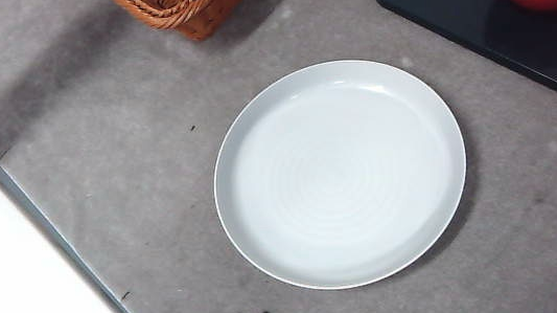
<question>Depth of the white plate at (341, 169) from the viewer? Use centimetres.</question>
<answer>36.5 cm</answer>
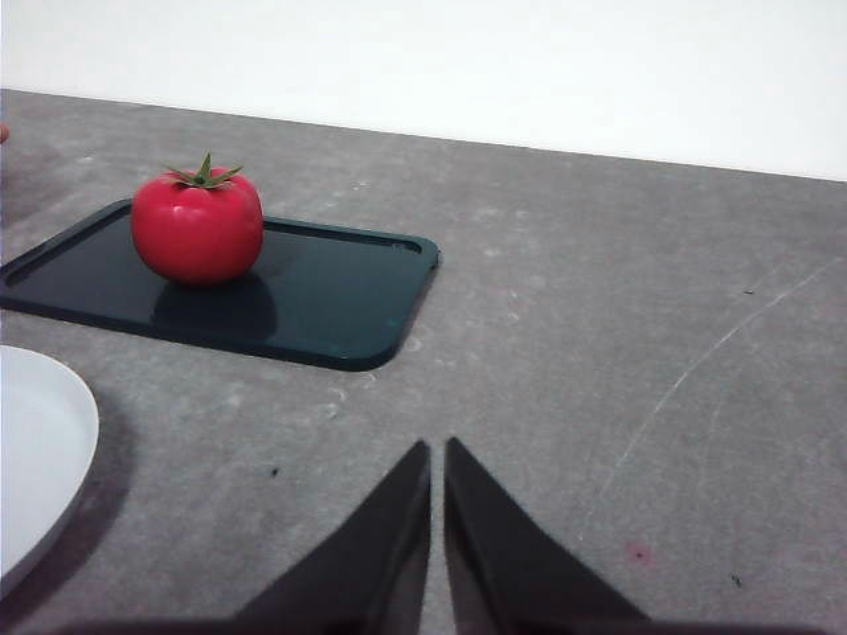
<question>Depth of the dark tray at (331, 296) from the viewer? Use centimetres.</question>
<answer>38.8 cm</answer>
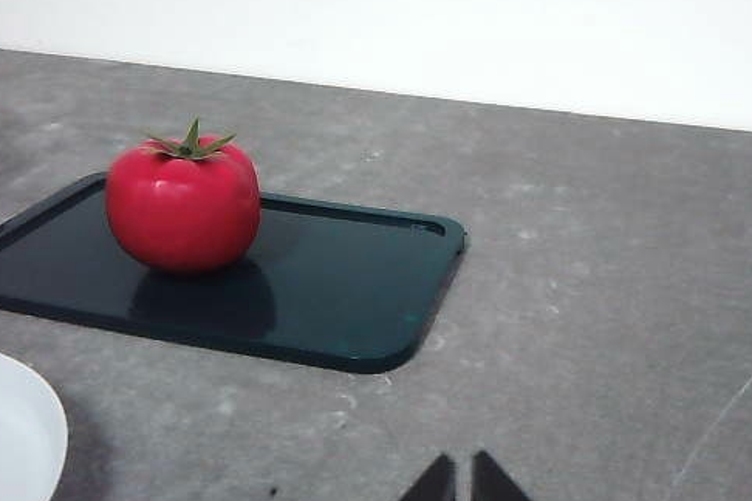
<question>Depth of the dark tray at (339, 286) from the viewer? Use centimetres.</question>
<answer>38.8 cm</answer>
